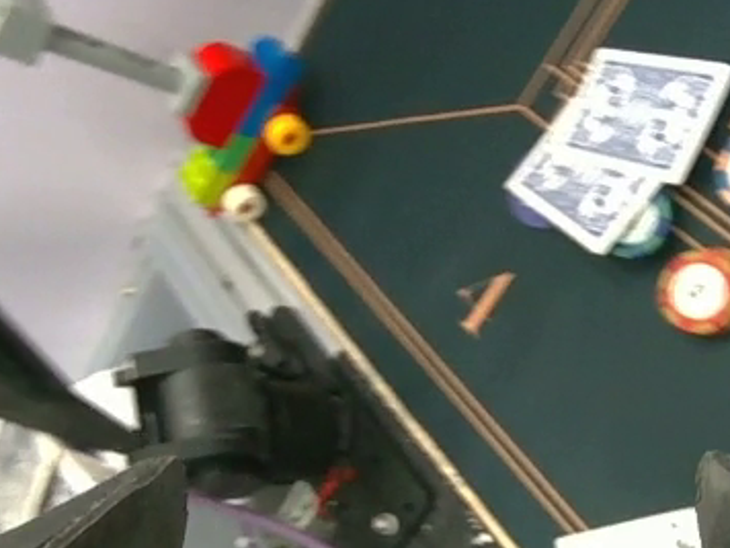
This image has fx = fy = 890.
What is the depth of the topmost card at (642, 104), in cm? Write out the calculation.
Actual size ≈ 6.2 cm
Endpoints: (615, 167), (664, 56)
Apparent size = √((664 − 615)² + (167 − 56)²) = 121 px
Distance from the camera = focal length × actual size ÷ apparent size = 890 × 6.2 ÷ 121 = 45.6 cm
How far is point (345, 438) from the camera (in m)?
0.58
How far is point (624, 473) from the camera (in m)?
0.46
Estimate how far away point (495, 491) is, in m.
0.51
